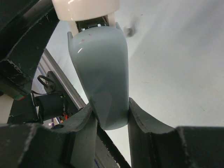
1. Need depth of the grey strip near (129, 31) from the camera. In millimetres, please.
223
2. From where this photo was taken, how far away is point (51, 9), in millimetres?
115
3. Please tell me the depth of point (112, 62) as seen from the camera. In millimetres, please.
75
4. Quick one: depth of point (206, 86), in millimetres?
162
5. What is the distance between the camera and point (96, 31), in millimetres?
68
